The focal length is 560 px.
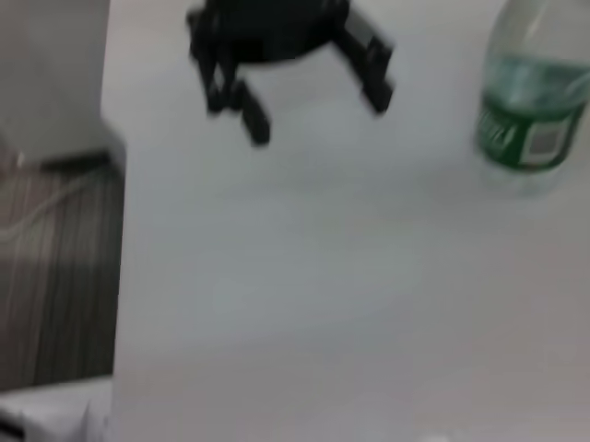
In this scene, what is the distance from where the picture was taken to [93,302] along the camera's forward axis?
1257 millimetres

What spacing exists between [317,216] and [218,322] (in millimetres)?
102

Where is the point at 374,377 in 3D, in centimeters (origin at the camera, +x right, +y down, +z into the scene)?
(4.2, 8.8, 31.8)

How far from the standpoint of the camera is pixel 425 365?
31.9 centimetres

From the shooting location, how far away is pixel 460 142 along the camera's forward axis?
1.392 ft

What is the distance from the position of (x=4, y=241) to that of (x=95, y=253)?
0.839 ft

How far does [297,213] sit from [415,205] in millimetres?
83

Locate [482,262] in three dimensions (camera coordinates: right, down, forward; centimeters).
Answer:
(11.5, 2.6, 35.6)

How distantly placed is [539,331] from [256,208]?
20.2 cm

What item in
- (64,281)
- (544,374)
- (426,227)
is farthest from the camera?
(64,281)

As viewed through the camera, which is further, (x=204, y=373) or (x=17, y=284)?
(x=17, y=284)

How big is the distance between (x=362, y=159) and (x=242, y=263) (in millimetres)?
125

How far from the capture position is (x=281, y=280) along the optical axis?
365mm

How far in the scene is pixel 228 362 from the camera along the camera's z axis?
13.18 inches

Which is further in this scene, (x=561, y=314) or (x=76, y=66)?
(x=76, y=66)

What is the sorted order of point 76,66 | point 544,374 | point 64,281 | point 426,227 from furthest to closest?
point 64,281, point 76,66, point 426,227, point 544,374

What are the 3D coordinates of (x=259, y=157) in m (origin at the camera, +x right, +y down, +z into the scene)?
(-0.033, -0.051, 0.440)

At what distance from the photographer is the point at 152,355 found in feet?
1.13

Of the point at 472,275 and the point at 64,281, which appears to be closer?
the point at 472,275

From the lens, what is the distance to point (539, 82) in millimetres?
311

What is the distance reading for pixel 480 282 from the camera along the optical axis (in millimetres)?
347

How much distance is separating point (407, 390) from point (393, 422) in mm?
19

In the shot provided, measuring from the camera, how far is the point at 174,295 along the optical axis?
369 millimetres
